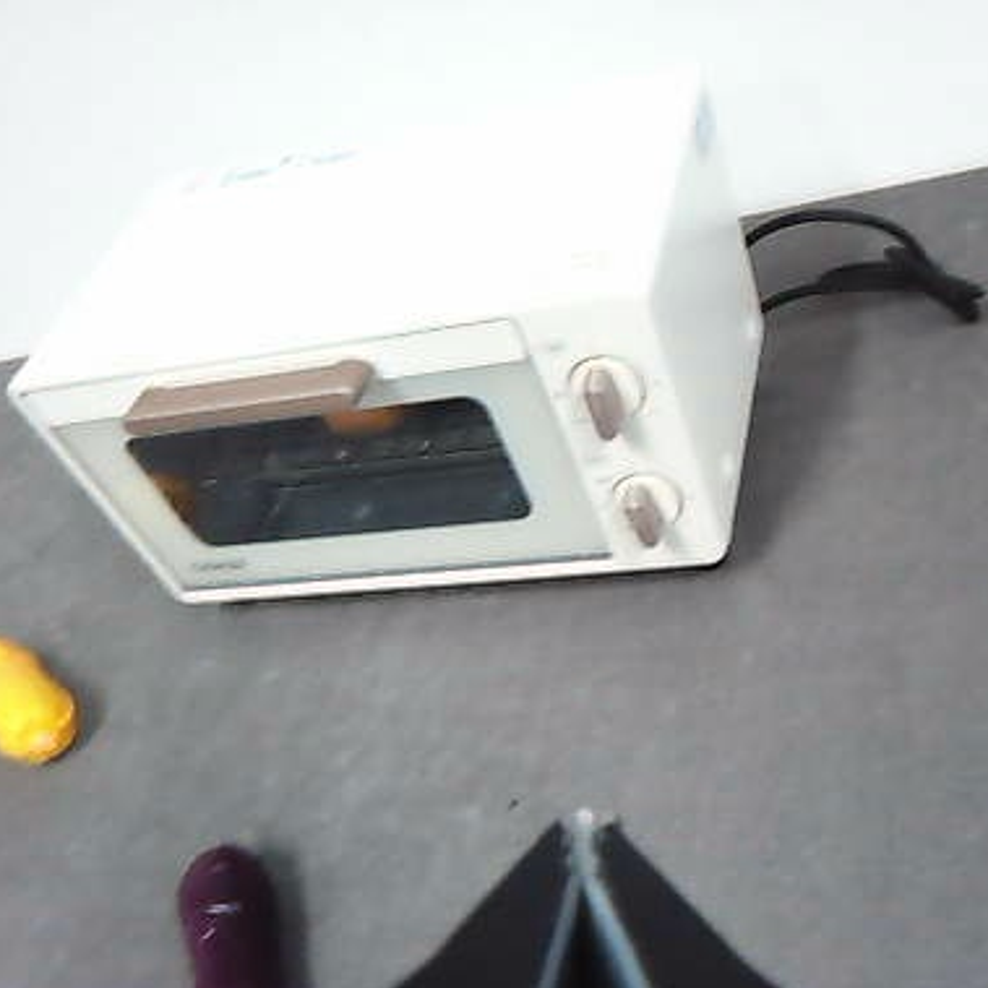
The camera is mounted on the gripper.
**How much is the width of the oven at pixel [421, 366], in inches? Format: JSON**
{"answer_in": 9.9}

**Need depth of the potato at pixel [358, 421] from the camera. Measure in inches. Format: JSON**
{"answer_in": 23.7}

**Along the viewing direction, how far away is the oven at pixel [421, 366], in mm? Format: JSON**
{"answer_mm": 563}

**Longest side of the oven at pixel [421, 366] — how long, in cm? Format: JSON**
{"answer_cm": 40.4}

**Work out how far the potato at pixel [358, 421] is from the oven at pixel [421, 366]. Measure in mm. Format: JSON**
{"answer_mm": 58}

